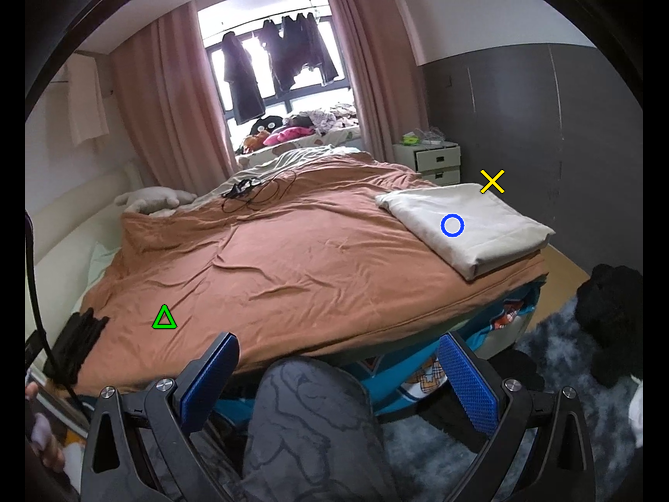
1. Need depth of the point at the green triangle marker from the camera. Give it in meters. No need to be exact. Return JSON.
{"result_m": 0.53}
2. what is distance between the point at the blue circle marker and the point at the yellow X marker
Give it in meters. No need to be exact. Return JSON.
{"result_m": 1.35}
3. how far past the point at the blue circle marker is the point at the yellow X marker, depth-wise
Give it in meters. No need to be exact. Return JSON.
{"result_m": 0.89}
